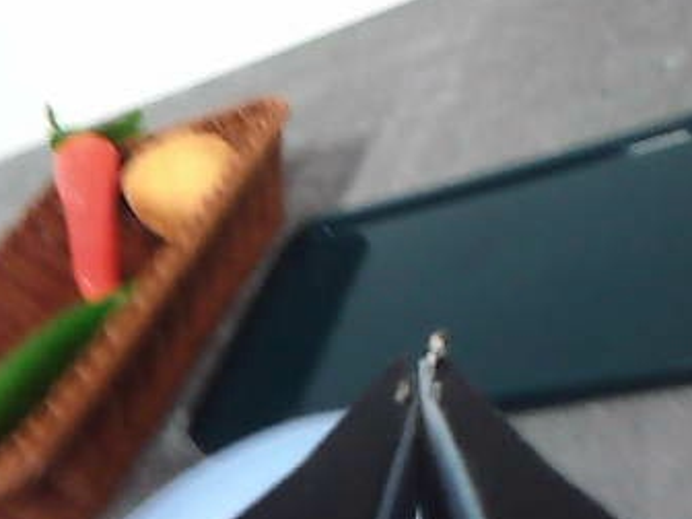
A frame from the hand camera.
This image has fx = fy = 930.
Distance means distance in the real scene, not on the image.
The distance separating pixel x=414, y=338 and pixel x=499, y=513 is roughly 12.1 inches.
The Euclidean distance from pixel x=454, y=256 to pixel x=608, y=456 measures 5.8 inches.
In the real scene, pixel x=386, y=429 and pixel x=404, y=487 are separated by 0.3 inches, point to point.
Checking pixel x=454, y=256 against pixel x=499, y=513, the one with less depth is pixel x=499, y=513.
